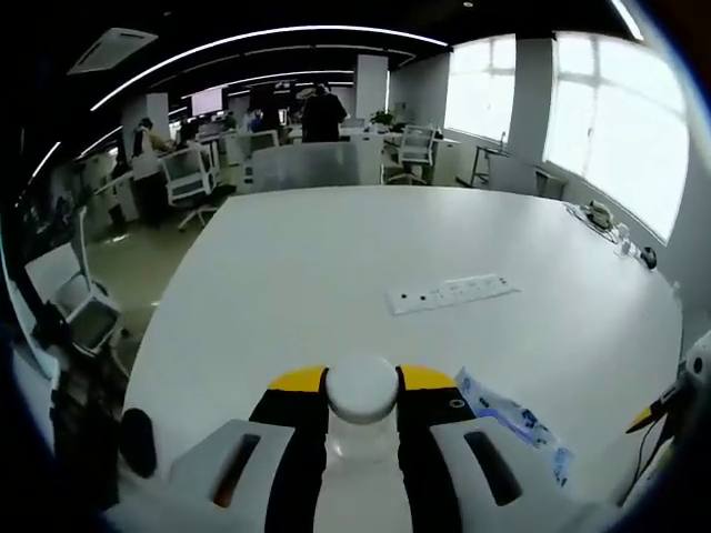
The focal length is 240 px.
Input: Am I right that the point at [182, 304] is closer to the camera than the point at [497, 251], or not? Write 1 for yes and 0 for no.
Output: 1
Input: Could you estimate how far the point at [450, 318] is from the camera? Report lengths in cm. Reply in plain English.
Output: The range from the camera to the point at [450, 318] is 35.3 cm.
Input: what depth is the point at [448, 128] at
Report lengths in cm. Reply in plain English.
Output: Looking through the camera, the point at [448, 128] is about 362.2 cm away.
Input: Estimate depth: the point at [343, 460]. Report lengths in cm. Reply in plain English.
Output: The point at [343, 460] is at a depth of 18.2 cm.
Input: How much distance separates the camera from the point at [336, 154]? Report lengths in cm. Reply in plain English.
Output: The distance from the camera to the point at [336, 154] is 86.9 cm.
Input: If I'm looking through this camera, how far away is the point at [547, 223]? Report lengths in cm. Reply in plain English.
Output: Judging by eye, the point at [547, 223] is 72.3 cm from the camera.
Input: How far from the point at [336, 154] is the point at [497, 251]? Report lengths in cm. Reply in plain English.
Output: The point at [497, 251] and the point at [336, 154] are 69.5 cm apart.
